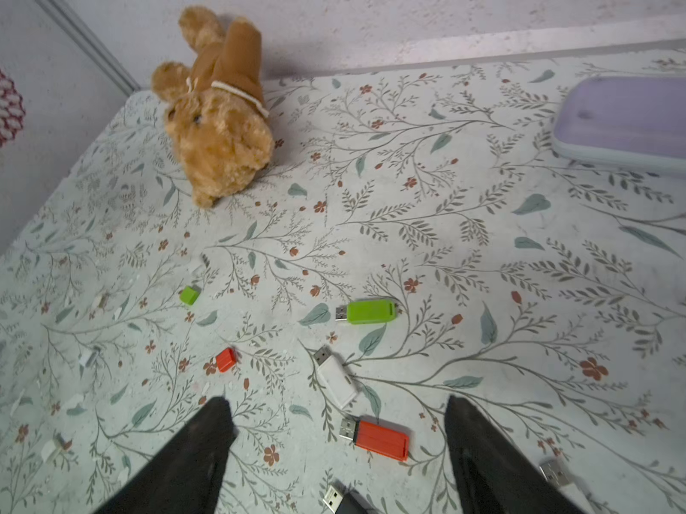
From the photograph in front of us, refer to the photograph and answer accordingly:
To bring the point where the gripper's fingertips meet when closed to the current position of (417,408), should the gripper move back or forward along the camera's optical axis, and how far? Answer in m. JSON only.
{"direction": "forward", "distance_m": 0.133}

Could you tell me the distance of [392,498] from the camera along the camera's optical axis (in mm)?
210

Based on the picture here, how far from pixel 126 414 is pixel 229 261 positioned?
18.3 cm

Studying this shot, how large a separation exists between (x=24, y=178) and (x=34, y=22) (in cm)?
27.9

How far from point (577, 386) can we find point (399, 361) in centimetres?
12.4

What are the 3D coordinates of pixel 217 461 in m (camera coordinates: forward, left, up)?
(0.088, 0.038, -0.058)

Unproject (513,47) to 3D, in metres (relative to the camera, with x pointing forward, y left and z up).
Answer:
(0.383, -0.228, 0.262)

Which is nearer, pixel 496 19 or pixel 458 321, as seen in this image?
pixel 458 321

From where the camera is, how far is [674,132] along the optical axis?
0.740ft

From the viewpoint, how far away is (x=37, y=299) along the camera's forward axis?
1.437 ft

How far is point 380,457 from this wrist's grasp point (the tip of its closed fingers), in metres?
0.161

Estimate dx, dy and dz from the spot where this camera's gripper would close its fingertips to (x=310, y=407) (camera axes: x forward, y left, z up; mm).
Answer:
(157, 28, -74)

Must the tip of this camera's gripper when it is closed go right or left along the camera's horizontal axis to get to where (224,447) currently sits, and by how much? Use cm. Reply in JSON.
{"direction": "left", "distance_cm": 3.8}

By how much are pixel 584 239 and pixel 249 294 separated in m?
0.325

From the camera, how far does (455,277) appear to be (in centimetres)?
26.5

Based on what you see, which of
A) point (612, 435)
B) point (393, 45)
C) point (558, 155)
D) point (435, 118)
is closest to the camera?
point (612, 435)

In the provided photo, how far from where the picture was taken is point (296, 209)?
1.180 ft

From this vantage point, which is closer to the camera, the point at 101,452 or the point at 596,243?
the point at 596,243

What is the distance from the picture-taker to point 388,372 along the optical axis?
0.810ft

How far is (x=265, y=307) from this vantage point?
311 mm

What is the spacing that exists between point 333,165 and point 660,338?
0.333 metres

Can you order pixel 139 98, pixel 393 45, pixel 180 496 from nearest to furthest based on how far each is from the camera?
1. pixel 180 496
2. pixel 393 45
3. pixel 139 98

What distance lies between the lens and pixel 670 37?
1.068 ft

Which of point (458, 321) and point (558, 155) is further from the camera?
point (558, 155)

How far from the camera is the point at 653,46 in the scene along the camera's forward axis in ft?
1.038

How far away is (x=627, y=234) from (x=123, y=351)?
522 mm

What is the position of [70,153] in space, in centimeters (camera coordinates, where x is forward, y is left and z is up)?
(61.6, 59.9, 21.2)
